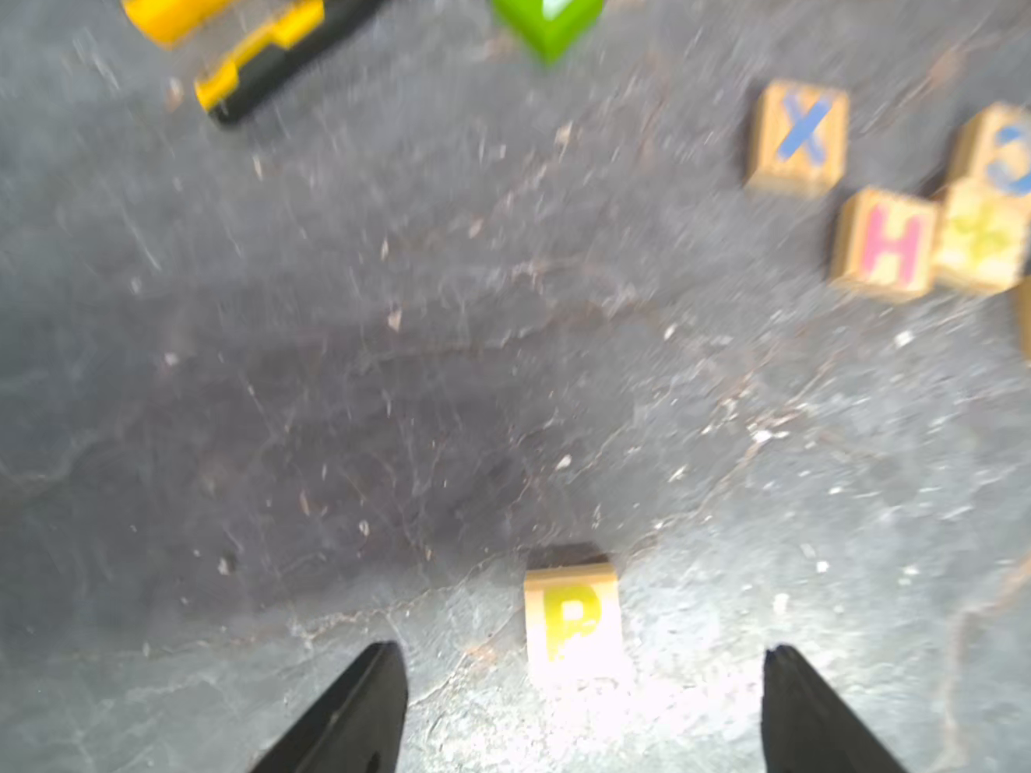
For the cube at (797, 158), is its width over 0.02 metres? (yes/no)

yes

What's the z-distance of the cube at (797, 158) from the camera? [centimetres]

18.2 centimetres from the camera.

